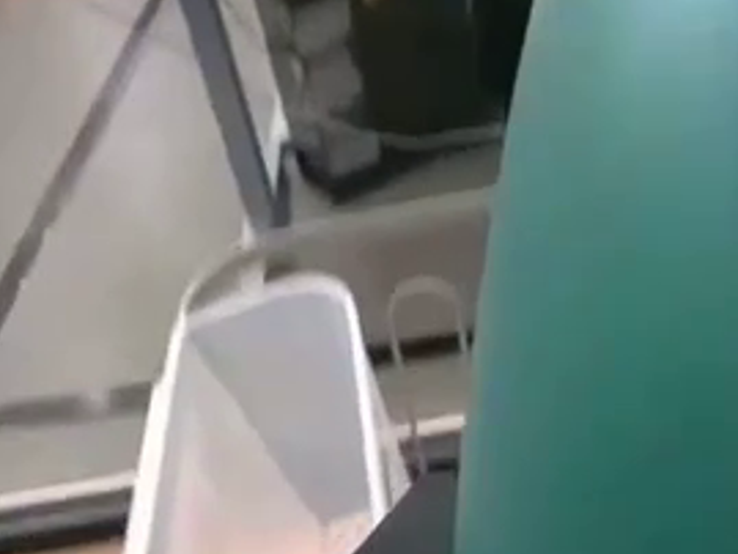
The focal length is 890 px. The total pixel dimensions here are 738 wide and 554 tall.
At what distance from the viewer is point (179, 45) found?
3500 millimetres

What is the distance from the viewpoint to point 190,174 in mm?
2644

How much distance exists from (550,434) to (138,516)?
188 mm

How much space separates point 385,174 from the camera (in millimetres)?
2354

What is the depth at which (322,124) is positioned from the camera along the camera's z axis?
7.609ft

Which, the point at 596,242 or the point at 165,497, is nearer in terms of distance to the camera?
the point at 596,242

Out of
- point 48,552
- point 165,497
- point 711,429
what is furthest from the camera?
point 48,552

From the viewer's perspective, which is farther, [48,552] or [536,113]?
[48,552]

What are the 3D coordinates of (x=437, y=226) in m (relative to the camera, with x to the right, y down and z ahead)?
(0.169, -0.119, 2.168)

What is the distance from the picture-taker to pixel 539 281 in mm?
62

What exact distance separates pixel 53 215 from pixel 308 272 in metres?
0.913

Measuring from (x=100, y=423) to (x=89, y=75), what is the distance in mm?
1950

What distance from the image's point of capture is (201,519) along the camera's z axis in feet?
0.801

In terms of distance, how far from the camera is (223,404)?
286 millimetres

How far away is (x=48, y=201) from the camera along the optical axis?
8.756 ft

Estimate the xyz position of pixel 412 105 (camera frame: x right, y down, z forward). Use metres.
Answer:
(0.116, -0.432, 2.313)

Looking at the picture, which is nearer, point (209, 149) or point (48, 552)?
point (48, 552)

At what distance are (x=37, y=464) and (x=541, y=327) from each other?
1872 mm

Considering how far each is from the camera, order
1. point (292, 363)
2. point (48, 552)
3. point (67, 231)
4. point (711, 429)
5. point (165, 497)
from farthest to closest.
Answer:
point (67, 231), point (48, 552), point (292, 363), point (165, 497), point (711, 429)

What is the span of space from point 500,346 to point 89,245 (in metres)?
2.483

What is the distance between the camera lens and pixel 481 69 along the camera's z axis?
2.358 m

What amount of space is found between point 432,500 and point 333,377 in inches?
7.93

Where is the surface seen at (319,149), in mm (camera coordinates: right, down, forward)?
(-122, -321, 2330)
